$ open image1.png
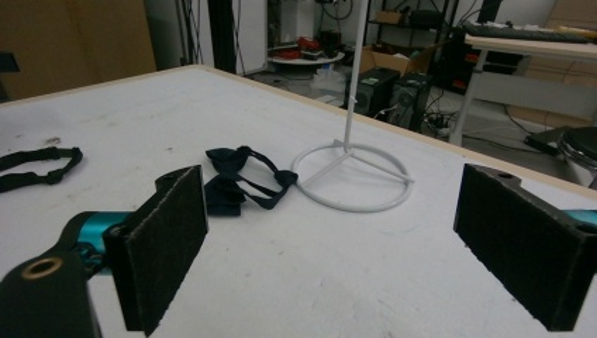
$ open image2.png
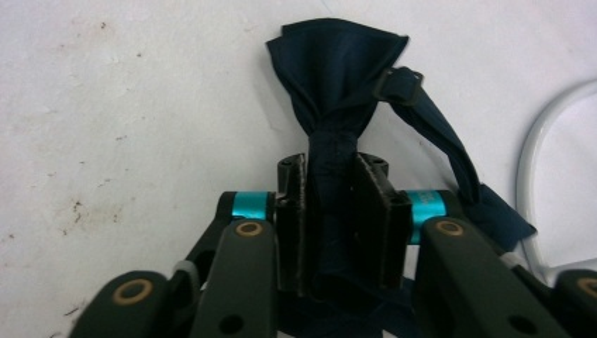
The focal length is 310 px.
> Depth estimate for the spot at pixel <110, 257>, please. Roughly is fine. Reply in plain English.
4 inches.
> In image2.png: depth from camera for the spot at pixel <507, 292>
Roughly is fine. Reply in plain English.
Approximately 2 inches.
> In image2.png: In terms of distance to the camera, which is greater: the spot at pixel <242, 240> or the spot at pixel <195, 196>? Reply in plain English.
It would be the spot at pixel <195, 196>.
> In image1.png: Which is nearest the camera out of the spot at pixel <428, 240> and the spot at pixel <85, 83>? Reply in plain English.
Pretty sure it's the spot at pixel <428, 240>.
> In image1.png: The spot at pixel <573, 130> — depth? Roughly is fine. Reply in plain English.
Approximately 40 inches.
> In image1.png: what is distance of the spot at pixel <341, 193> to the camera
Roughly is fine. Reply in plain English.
It's about 13 inches away.
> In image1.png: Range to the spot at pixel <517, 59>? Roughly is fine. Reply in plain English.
80 inches, roughly.
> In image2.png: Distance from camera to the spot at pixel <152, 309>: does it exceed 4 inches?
No.
